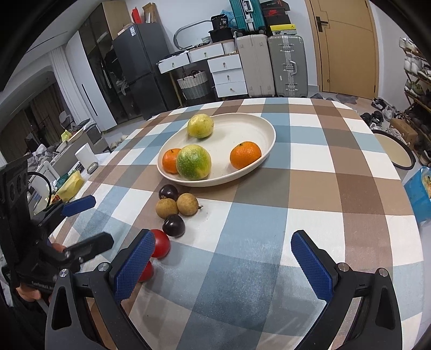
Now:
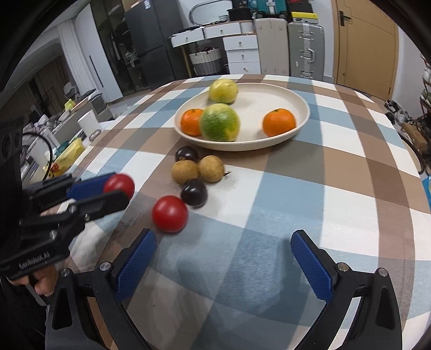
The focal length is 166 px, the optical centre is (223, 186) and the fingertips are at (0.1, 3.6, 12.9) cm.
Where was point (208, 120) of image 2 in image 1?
[182, 162]
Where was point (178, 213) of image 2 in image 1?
[161, 243]
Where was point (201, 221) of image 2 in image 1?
[181, 248]
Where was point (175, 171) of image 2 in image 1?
[158, 208]
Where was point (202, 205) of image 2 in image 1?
[181, 235]
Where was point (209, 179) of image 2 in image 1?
[185, 214]
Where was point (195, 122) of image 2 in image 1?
[174, 162]
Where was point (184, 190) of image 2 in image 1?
[164, 225]
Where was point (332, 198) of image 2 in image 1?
[294, 219]
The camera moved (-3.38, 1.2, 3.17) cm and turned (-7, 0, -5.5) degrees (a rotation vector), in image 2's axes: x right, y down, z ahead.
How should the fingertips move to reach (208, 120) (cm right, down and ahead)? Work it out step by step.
Match in image 1: (182, 162)
Lens distortion: small
With the camera's turn undone = (182, 162) rotated by (7, 0, 5.5) degrees = (184, 137)
Shift in x = 184 - 208 = -24 px
Pixels from centre = 184 - 223 = -39 px
Depth = (focal length · move right - pixels from centre · move ahead) / shift = (166 · (-3.38) - (-39) · 3.17) / (-24) = (-561.08 - (-123.63)) / (-24) = -437.45 / (-24) = 18.2 cm
Right of the camera ≈ -1.7 cm
Down from the camera ≈ -7.7 cm
Offset = (right, down, depth) - fingertips = (-1.7, -7.7, 18.2) - (0.1, 3.6, 12.9) = (-1.8, -11.3, 5.3) cm
Between the fingers? no
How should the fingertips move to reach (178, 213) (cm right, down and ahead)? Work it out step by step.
Match in image 1: (161, 243)
Lens distortion: too large to triangulate
Depth by eye ≈ 13.6 cm
Right of the camera ≈ -3.9 cm
Down from the camera ≈ 2.4 cm
Offset = (right, down, depth) - fingertips = (-3.9, 2.4, 13.6) - (0.1, 3.6, 12.9) = (-4.0, -1.2, 0.7) cm
Between the fingers? maybe
